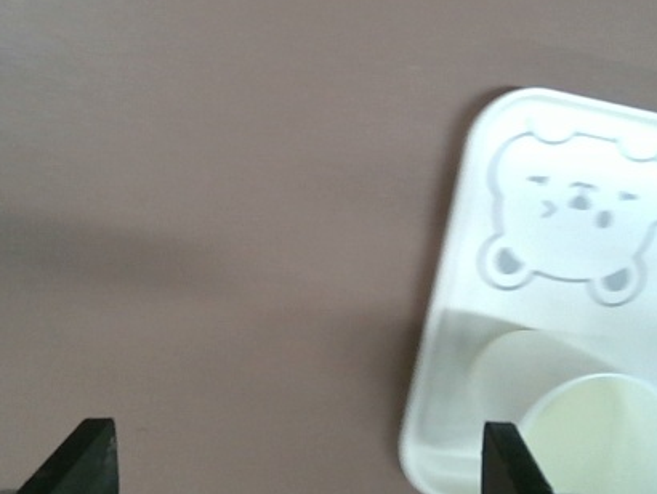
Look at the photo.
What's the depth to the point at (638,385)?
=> 27.2 centimetres
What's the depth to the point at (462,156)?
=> 31.1 centimetres
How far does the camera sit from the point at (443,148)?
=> 31.0 centimetres
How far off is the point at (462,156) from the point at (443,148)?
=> 1.1 centimetres
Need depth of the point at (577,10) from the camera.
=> 30.2 centimetres
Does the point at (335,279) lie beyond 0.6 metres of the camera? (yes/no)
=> No
